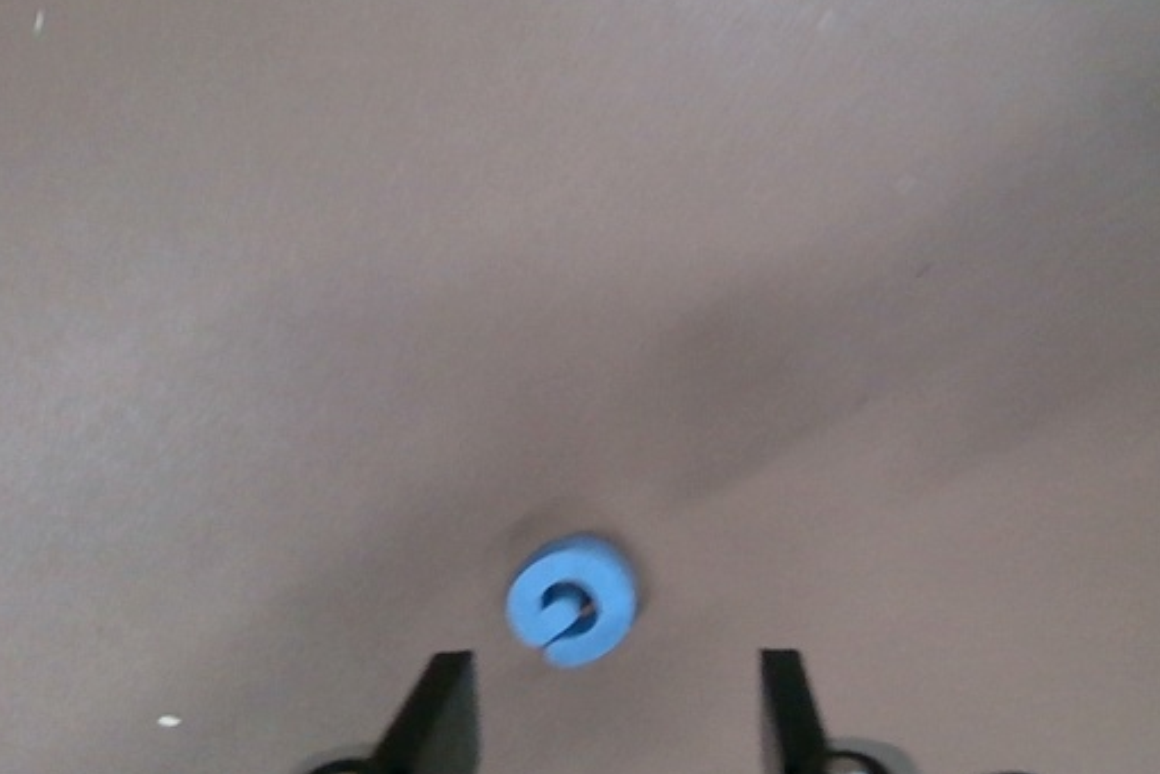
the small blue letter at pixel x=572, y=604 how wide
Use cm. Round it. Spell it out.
three centimetres
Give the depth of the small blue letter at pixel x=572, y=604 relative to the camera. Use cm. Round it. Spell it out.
twenty-two centimetres
